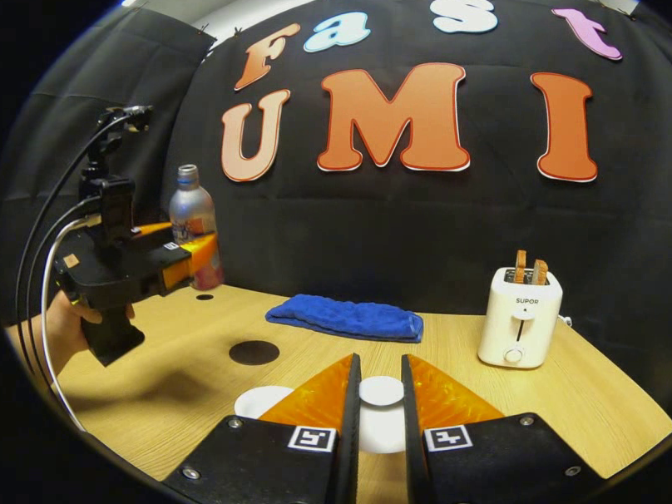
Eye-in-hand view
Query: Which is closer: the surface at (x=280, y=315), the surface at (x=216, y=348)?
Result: The surface at (x=216, y=348).
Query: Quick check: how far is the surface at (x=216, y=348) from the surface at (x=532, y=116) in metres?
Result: ~0.898 metres.
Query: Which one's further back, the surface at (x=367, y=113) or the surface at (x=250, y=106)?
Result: The surface at (x=250, y=106).
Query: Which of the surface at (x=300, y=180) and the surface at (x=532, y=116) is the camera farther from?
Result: The surface at (x=300, y=180).
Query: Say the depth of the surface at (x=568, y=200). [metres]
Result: ~0.389 metres.
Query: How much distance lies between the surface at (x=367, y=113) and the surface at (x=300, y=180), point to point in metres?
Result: ~0.278 metres.
